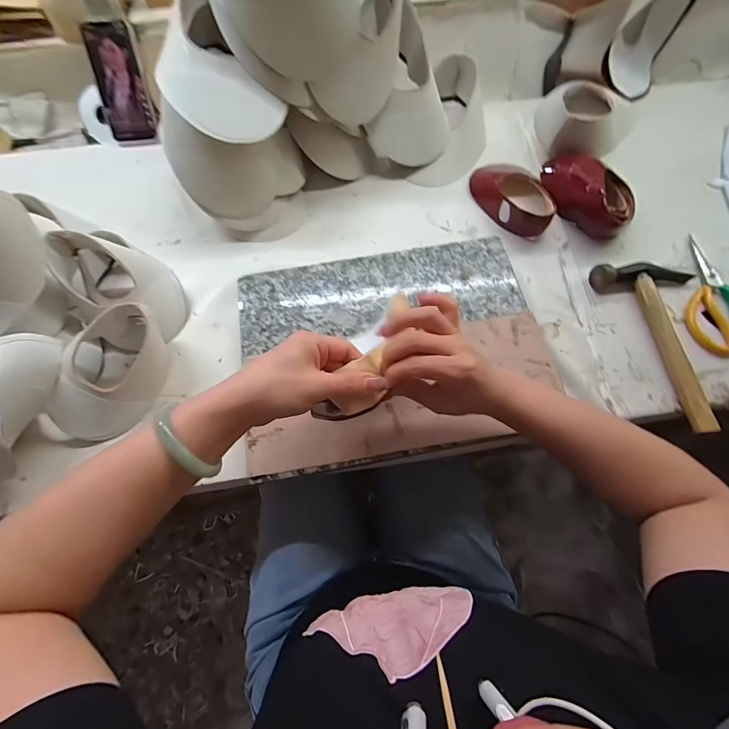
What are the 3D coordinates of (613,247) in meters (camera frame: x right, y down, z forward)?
(0.381, -0.180, 0.531)

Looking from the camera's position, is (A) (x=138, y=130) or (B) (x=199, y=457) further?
(A) (x=138, y=130)

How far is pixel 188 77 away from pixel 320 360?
401mm

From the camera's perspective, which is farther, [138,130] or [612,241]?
[138,130]

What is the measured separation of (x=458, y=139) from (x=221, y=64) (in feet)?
1.192

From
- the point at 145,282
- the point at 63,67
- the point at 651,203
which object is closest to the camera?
the point at 145,282

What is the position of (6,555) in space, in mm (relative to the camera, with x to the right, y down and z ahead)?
(-211, 112, 204)

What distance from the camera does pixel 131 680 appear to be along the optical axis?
0.898 m

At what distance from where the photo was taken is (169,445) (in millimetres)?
246

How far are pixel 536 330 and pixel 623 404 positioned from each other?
13.7 cm

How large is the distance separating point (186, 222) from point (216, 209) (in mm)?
77

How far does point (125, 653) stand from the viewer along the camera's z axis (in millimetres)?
920

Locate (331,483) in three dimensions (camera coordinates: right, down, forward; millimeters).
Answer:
(-50, 180, 525)

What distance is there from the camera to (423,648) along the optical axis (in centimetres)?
24.0

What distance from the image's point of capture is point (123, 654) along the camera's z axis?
91.5cm

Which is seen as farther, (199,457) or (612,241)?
(612,241)

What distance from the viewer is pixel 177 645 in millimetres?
934

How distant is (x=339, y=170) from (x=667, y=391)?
56.6cm

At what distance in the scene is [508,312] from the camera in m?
0.456

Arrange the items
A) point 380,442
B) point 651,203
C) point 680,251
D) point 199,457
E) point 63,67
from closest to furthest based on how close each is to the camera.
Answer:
point 199,457
point 380,442
point 680,251
point 63,67
point 651,203

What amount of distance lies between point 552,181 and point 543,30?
380mm

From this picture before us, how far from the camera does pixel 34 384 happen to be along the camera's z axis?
380 mm

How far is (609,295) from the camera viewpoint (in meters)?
0.494
